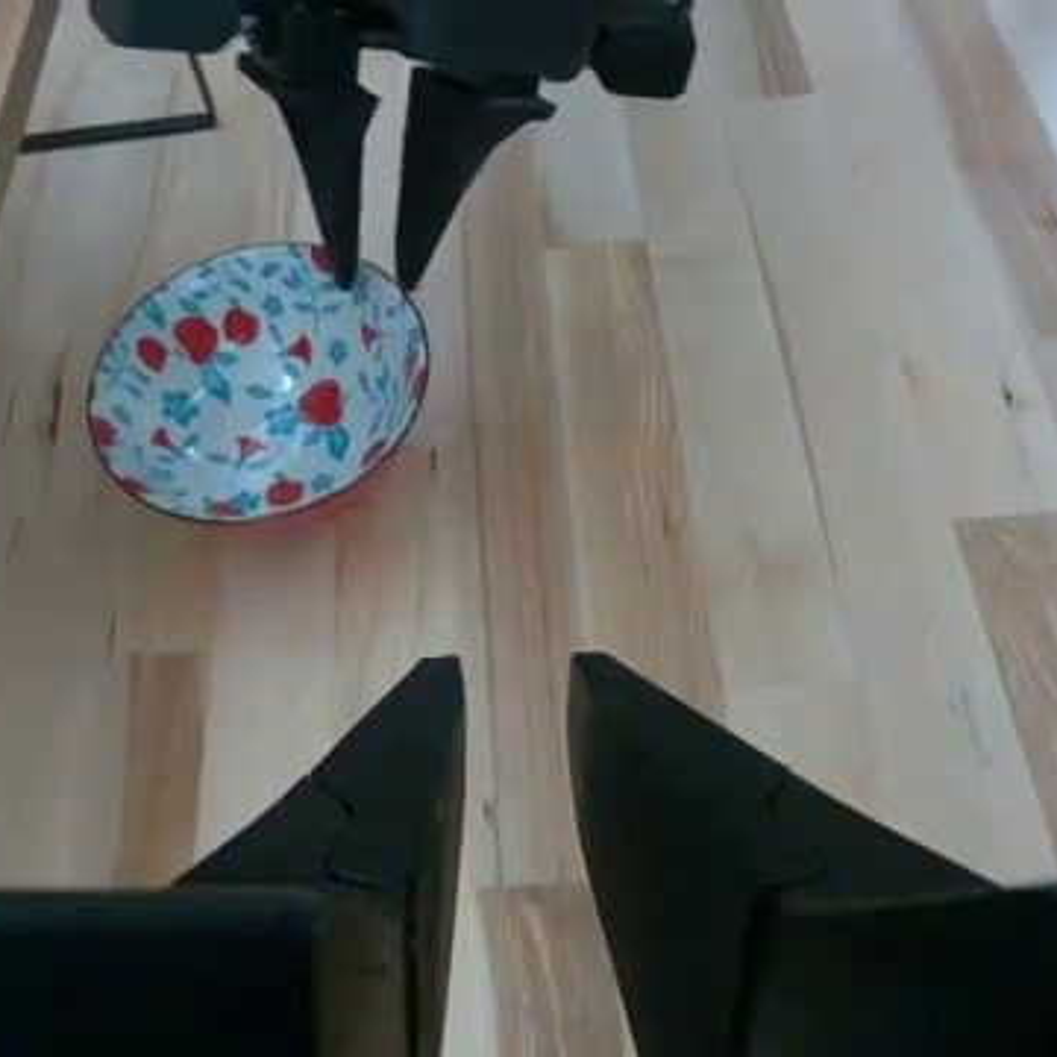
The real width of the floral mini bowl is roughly 4.7 inches.
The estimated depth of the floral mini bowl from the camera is 14.8 inches.
